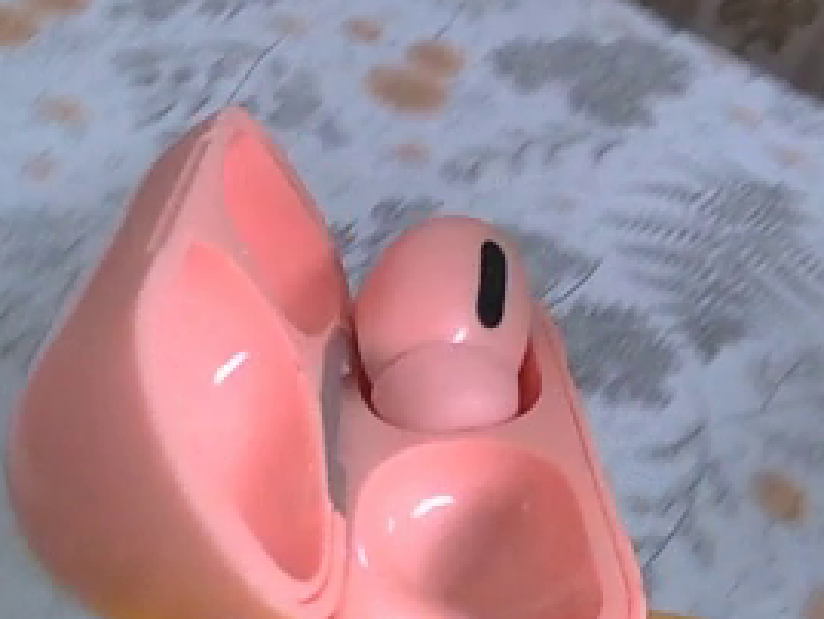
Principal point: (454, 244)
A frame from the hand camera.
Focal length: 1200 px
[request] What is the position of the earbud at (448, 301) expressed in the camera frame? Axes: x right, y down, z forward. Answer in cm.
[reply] 0.0, 0.5, 9.6
